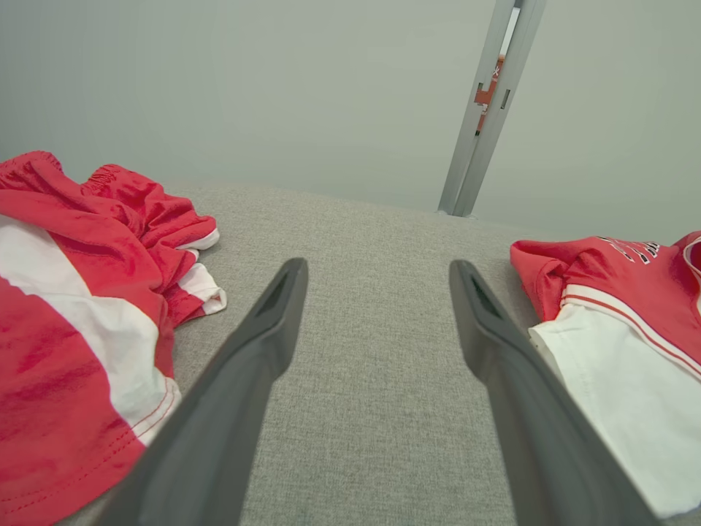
Q: Is the garment @ (637, 307) more distant from the camera than 10 centimeters? Yes or no?
A: Yes
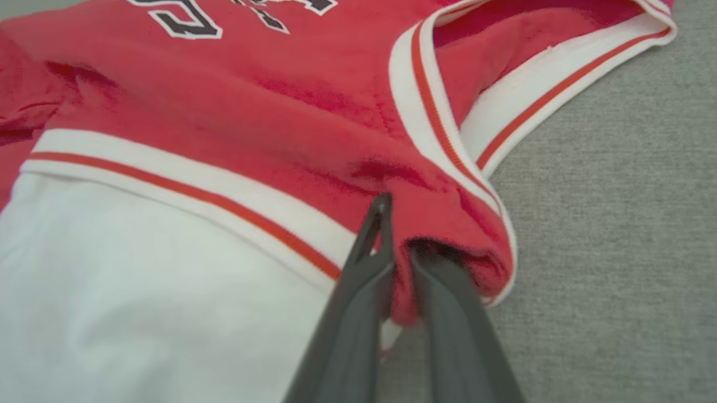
Q: Is the point at (656, 154) more distant from the camera than 27 centimeters? Yes or no?
A: No
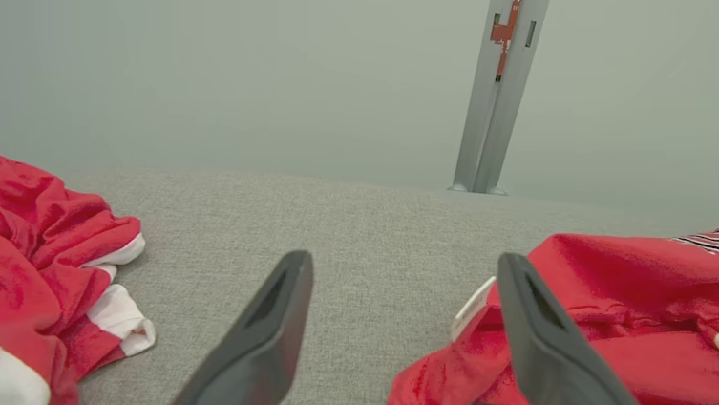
Q: Is the point at (444, 202) more distant from the camera than 100 centimeters? Yes or no?
A: No
